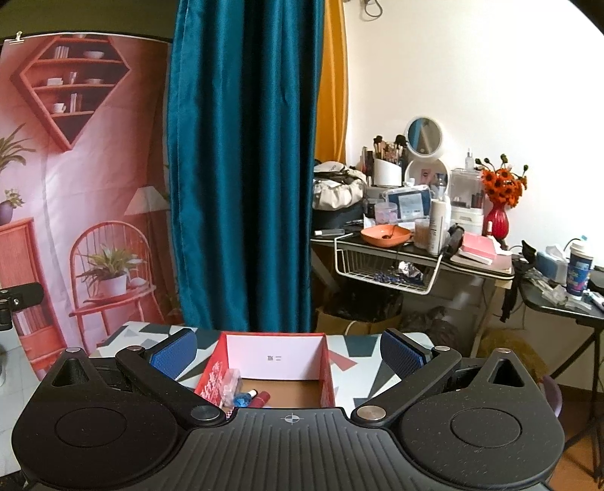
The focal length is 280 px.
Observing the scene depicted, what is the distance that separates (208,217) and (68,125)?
0.830 meters

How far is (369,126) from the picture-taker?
1.199m

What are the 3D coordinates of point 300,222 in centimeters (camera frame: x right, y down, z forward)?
(3.9, -14.2, 94.2)

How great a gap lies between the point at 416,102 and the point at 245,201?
0.939 m

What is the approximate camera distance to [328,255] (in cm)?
128.2

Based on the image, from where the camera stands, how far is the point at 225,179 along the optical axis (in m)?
0.711

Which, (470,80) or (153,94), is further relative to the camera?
(153,94)

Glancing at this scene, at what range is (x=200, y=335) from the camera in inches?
32.91

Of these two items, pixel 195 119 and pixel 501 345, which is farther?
pixel 501 345

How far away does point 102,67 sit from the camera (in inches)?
32.20

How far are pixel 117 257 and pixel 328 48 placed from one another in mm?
1391

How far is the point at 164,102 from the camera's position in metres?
1.137

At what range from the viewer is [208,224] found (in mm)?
763

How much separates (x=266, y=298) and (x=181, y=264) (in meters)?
0.280

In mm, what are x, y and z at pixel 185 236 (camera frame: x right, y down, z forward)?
(-293, -80, 769)

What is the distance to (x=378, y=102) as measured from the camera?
114.0 centimetres

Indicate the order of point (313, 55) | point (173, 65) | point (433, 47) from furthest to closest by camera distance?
1. point (433, 47)
2. point (313, 55)
3. point (173, 65)

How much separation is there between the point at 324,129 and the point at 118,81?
1.005 meters

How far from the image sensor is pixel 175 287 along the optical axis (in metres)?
1.422

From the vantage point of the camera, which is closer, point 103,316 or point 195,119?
point 195,119

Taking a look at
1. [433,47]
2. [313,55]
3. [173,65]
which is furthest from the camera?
[433,47]

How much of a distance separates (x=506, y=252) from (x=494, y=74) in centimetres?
87.6

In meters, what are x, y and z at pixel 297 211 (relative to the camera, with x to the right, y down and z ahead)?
(0.028, -0.170, 0.898)
